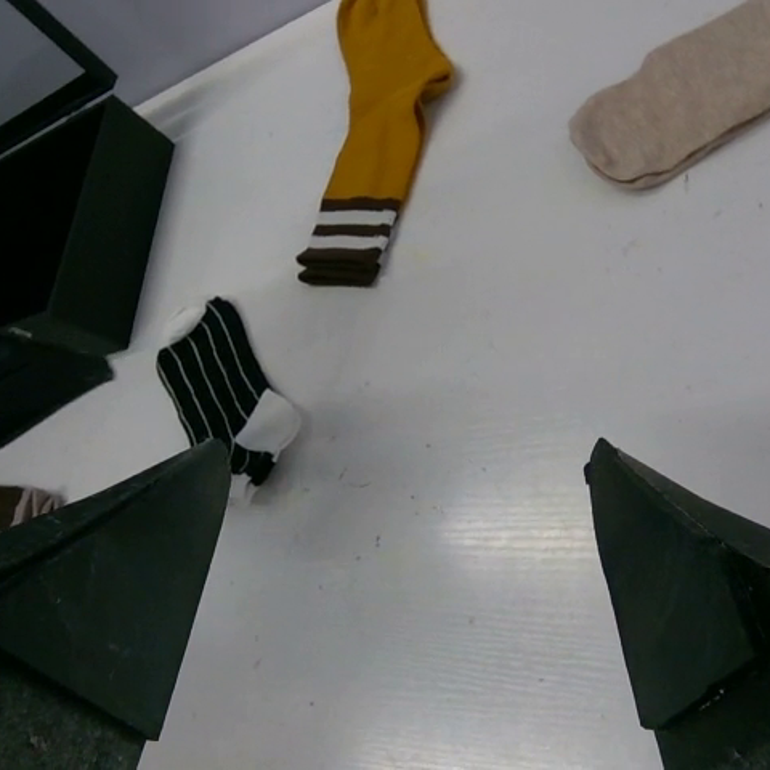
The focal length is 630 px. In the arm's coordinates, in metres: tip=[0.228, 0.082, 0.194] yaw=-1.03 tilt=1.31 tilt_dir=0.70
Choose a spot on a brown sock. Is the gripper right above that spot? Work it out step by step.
Brown sock: pixel (733, 71)
Spot straight below the gripper: (623, 554)
Gap right in the image ≈ 0.093 m
Gap up in the image ≈ 0.256 m
Image right, in the arm's axes = (cos(yaw), sin(yaw)) = (cos(-1.03), sin(-1.03)) = (0.515, -0.857)
Image up, in the arm's axes = (-sin(yaw), cos(yaw)) = (0.857, 0.515)
Move = gap right * image right + gap up * image up = 0.093 * (0.515, -0.857) + 0.256 * (0.857, 0.515) = (0.267, 0.052) m
Goal = tip + move = (0.228, 0.082) + (0.267, 0.052) = (0.495, 0.134) m
Length of the move = sqrt(0.267^2 + 0.052^2) = 0.272 m
Lined up (within 0.02 m)? 0.272 >= 0.02, so no
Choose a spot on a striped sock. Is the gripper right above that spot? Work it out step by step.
Striped sock: pixel (210, 372)
Spot straight below the gripper: (623, 554)
Gap right in the image ≈ -0.295 m
Gap up in the image ≈ 0.152 m
Image right, in the arm's axes = (cos(yaw), sin(yaw)) = (cos(-1.03), sin(-1.03)) = (0.515, -0.857)
Image up, in the arm's axes = (-sin(yaw), cos(yaw)) = (0.857, 0.515)
Move = gap right * image right + gap up * image up = -0.295 * (0.515, -0.857) + 0.152 * (0.857, 0.515) = (-0.022, 0.331) m
Goal = tip + move = (0.228, 0.082) + (-0.022, 0.331) = (0.206, 0.413) m
Length of the move = sqrt((-0.022)^2 + 0.331^2) = 0.332 m
Lined up (within 0.02 m)? 0.332 >= 0.02, so no
